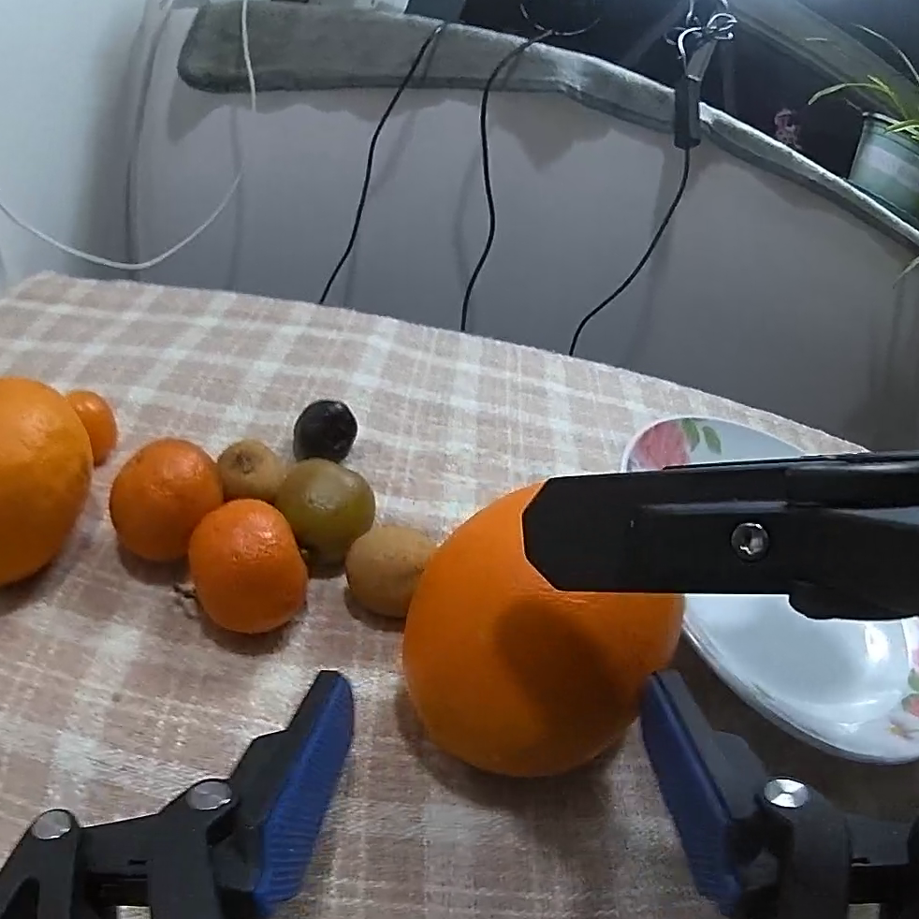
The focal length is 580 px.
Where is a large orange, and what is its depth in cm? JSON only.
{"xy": [527, 677], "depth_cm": 11.6}
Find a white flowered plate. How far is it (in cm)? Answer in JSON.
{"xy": [854, 689], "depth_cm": 19.7}
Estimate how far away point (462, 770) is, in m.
0.144
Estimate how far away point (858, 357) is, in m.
0.542
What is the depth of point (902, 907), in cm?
5.2
